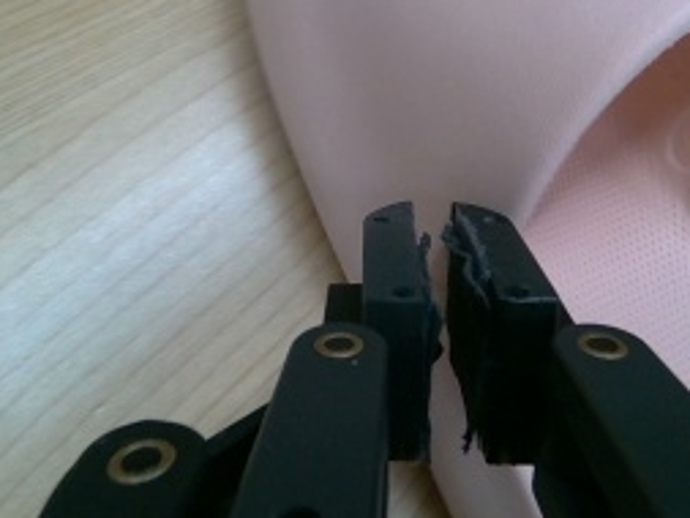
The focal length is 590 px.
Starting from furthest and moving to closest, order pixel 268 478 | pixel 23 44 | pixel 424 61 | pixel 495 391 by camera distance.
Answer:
pixel 23 44 → pixel 424 61 → pixel 495 391 → pixel 268 478

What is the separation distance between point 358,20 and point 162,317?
7.3cm

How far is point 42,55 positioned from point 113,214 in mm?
41

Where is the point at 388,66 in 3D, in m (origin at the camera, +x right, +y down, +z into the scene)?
(0.008, -0.035, 0.108)

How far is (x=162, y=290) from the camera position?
129 mm

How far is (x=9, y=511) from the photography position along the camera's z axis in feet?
0.363

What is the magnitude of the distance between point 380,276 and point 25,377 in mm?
78

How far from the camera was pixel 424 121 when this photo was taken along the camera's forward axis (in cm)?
10.3

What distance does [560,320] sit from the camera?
76mm

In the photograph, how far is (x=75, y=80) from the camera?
0.448ft

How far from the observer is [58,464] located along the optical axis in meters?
0.115

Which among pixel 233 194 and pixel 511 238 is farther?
pixel 233 194

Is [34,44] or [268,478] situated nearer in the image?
[268,478]

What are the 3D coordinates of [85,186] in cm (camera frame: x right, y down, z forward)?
(-5.6, -1.6, 13.1)

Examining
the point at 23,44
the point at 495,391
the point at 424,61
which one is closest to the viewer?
the point at 495,391

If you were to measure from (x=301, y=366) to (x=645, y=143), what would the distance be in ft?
0.449

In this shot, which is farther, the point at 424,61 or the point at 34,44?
the point at 34,44

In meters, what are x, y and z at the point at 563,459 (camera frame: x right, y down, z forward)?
(0.027, 0.025, 0.072)

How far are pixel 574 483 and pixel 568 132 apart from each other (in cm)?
5.0

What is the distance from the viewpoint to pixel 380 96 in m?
0.112

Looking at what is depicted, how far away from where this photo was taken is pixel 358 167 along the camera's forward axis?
0.121 meters

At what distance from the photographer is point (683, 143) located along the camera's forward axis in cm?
15.9

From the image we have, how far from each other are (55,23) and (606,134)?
143 millimetres
